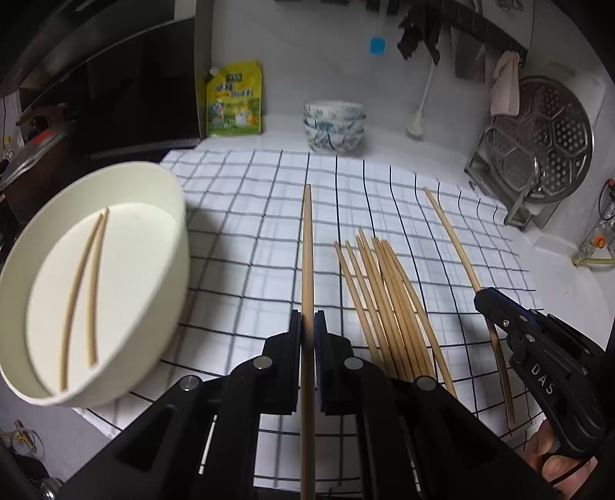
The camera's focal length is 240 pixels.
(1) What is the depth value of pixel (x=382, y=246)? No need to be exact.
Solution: 27 centimeters
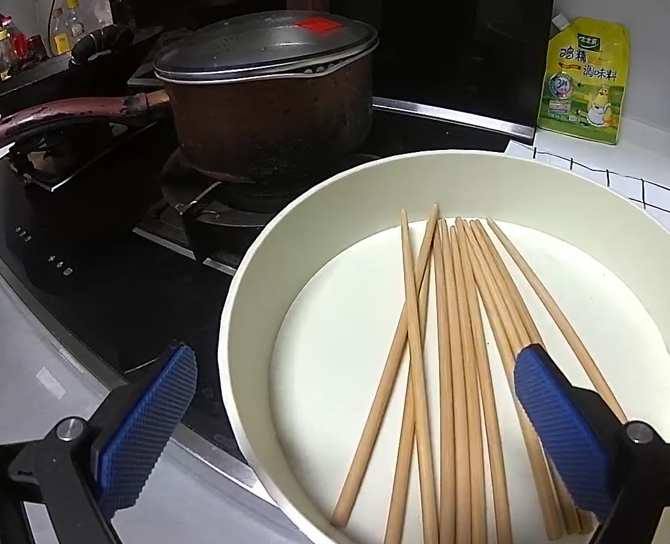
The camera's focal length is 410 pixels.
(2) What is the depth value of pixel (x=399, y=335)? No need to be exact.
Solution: 24 centimeters
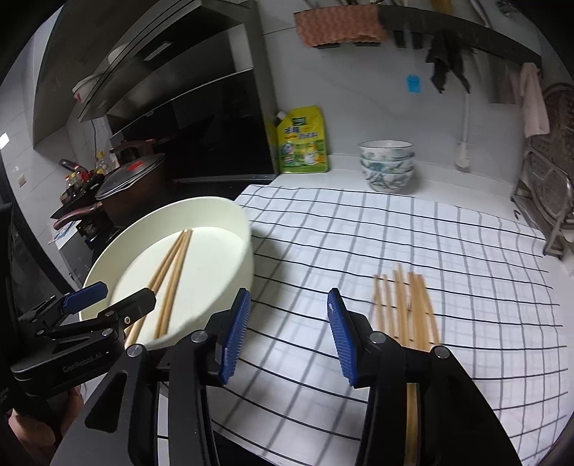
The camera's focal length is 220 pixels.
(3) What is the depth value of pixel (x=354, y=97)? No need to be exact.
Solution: 42 centimeters
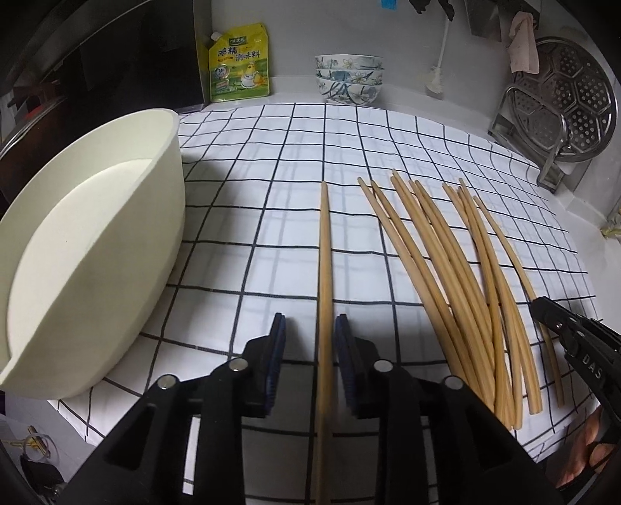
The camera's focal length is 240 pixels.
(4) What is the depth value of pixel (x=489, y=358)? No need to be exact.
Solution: 11 centimeters
